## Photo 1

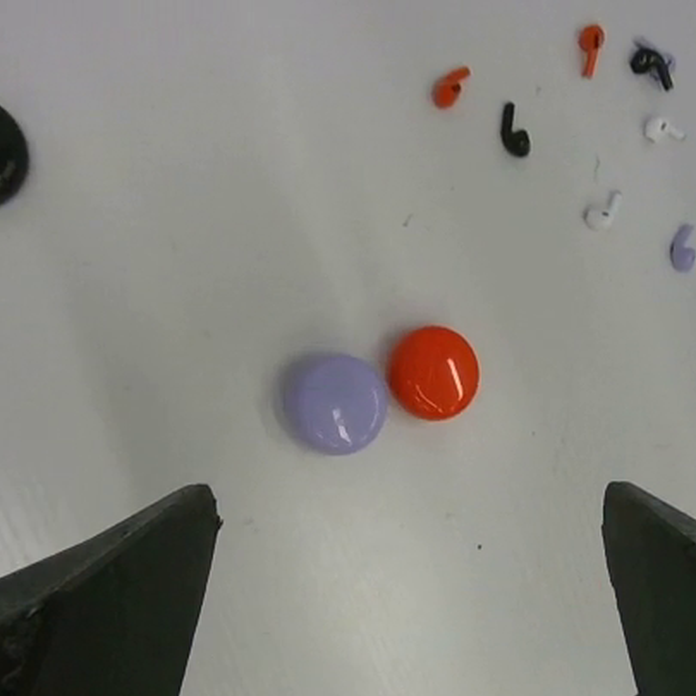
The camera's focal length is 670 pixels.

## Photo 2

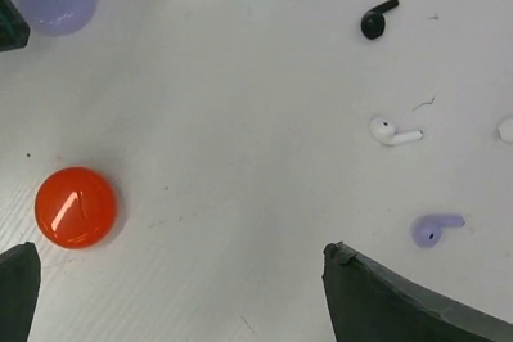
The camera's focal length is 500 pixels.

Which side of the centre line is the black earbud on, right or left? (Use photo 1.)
right

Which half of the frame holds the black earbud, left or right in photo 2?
right

